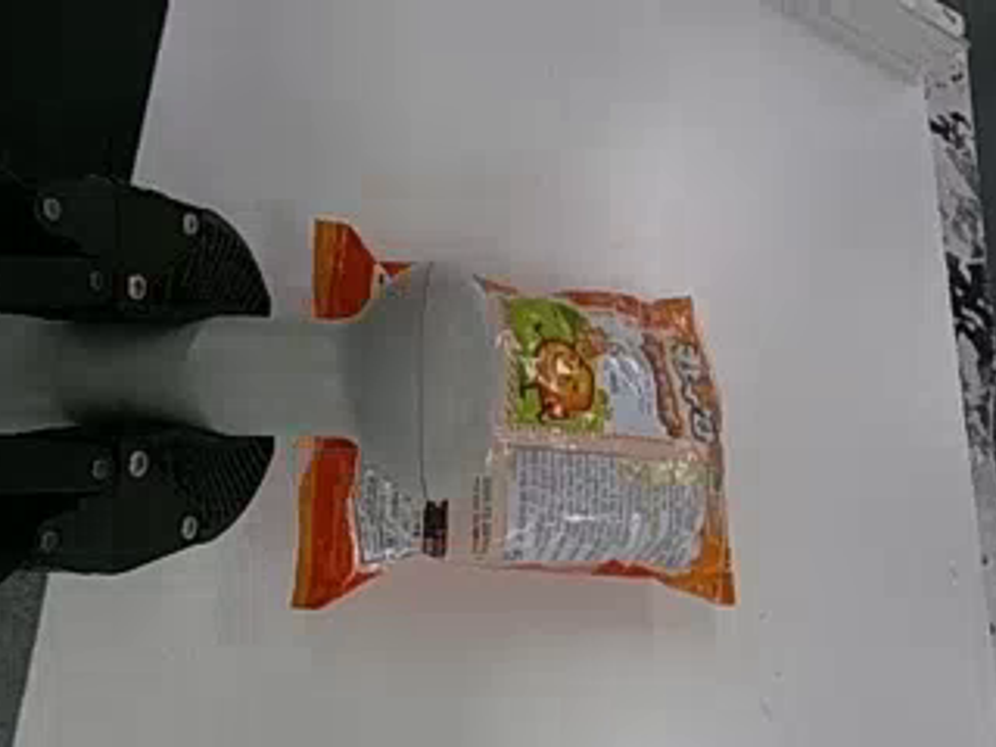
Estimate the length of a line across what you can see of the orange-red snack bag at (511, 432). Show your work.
Physical size ≈ 13.1 cm
Edge pixels: (509, 287), (513, 567)
Apparent size = sqrt((513 - 509)^2 + (567 - 287)^2) = 280 px
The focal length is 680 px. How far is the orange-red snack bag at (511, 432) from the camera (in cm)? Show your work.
Depth = focal length * physical size / apparent size = 680 * 13.1 / 280 = 31.8 cm
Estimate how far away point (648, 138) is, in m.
0.456
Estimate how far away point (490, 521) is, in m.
0.287
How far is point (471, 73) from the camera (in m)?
0.411
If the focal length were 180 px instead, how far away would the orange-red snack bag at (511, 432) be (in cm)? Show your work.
Depth = focal length * physical size / apparent size = 180 * 13.1 / 280 = 8.4 cm
